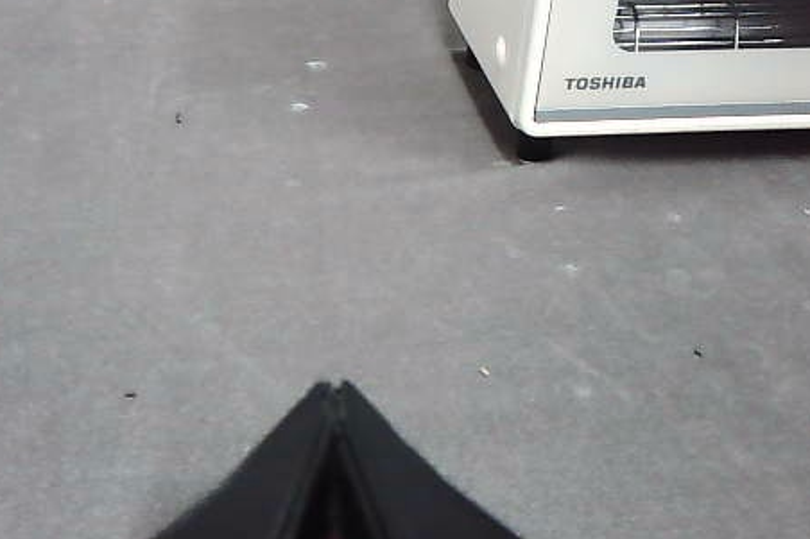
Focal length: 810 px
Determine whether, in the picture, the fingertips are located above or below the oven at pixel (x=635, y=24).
The fingertips appear below the oven at pixel (x=635, y=24) in the picture.

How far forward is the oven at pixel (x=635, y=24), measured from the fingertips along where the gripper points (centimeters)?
It's 30.3 centimeters.

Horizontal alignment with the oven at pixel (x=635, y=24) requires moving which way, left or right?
Right for the oven at pixel (x=635, y=24).

